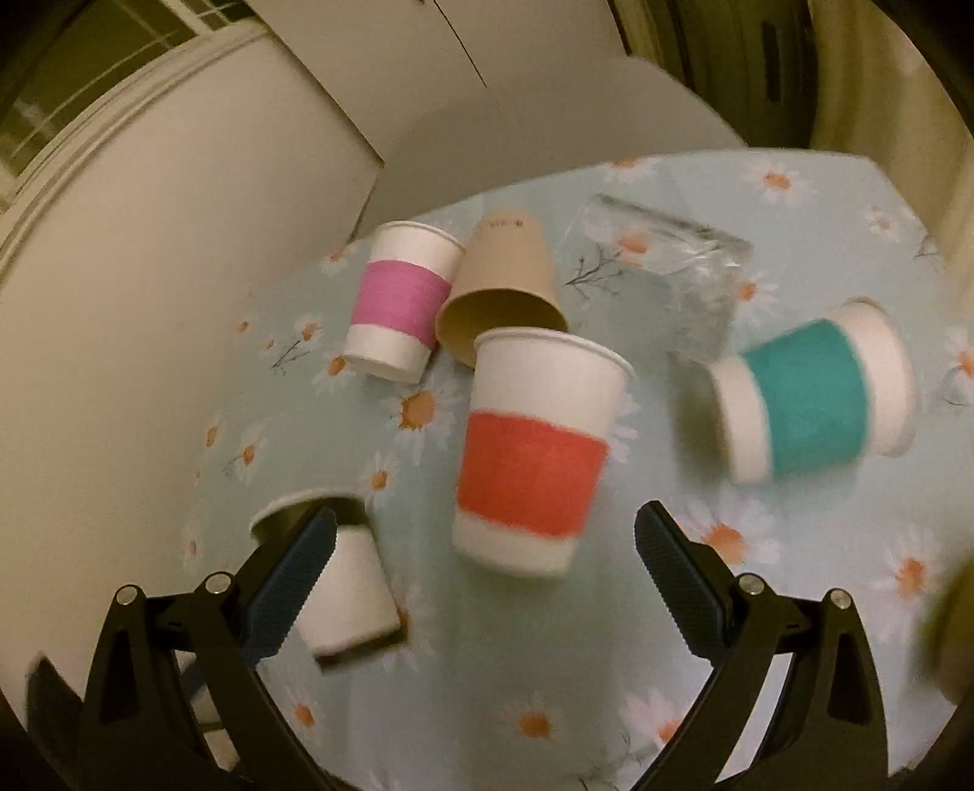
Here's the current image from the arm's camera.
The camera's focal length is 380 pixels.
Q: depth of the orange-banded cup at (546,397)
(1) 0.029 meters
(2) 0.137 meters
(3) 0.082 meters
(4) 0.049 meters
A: 2
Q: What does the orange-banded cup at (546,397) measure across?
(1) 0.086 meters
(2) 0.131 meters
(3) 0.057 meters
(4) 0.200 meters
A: 3
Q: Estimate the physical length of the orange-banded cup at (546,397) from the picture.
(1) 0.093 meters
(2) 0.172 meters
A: 1
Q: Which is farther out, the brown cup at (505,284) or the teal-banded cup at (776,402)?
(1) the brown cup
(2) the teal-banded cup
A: 1
